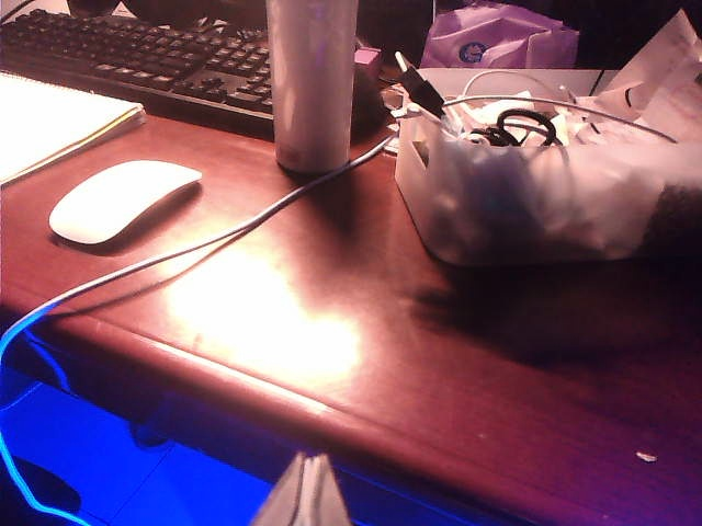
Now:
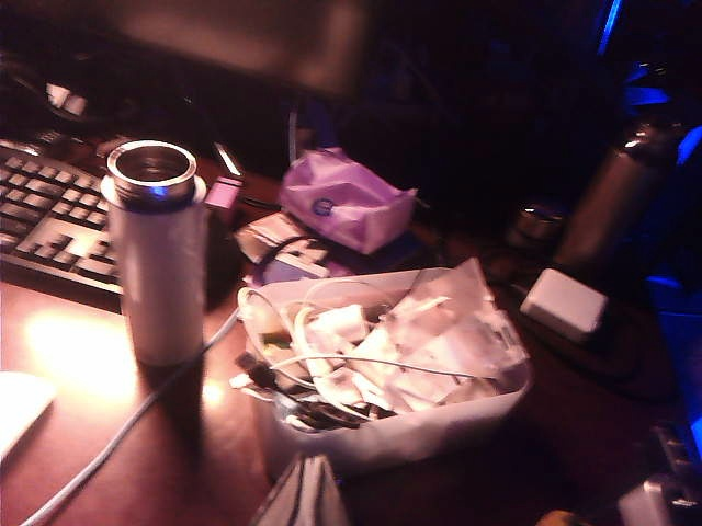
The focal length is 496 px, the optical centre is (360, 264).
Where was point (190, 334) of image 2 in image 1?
[338, 132]
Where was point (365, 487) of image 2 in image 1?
[551, 273]
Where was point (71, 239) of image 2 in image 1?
[221, 82]
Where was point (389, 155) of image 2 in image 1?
hidden
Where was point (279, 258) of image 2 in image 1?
hidden
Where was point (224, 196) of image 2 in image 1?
[365, 57]
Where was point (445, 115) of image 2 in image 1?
[594, 22]
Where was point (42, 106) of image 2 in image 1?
out of view
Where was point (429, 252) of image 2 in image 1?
hidden
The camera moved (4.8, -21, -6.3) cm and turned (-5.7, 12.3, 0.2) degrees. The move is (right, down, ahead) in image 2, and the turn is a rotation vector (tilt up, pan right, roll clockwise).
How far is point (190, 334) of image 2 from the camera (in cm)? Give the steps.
Match in image 1: (338, 132)
Lens distortion: small
With the camera's turn undone = (338, 132) rotated by (5.7, -12.3, -0.2) degrees = (225, 72)
Shift in y = 72 - 334 = -262 px
Pixels from centre = 72 - 264 = -192 px
Depth = (focal length × move down - pixels from centre × move ahead) / shift = (496 × (-21) - (-192) × (-6.3)) / (-262) = (-10416 - 1209.6) / (-262) = -11625.6 / (-262) = 44.4 cm
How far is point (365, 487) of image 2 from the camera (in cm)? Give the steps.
Match in image 1: (551, 273)
Lens distortion: small
With the camera's turn undone = (551, 273) rotated by (5.7, -12.3, -0.2) degrees = (437, 224)
Shift in y = 224 - 487 = -263 px
Pixels from centre = 224 - 264 = -40 px
Depth = (focal length × move down - pixels from centre × move ahead) / shift = (496 × (-21) - (-40) × (-6.3)) / (-263) = (-10416 - 252) / (-263) = -10668 / (-263) = 40.6 cm
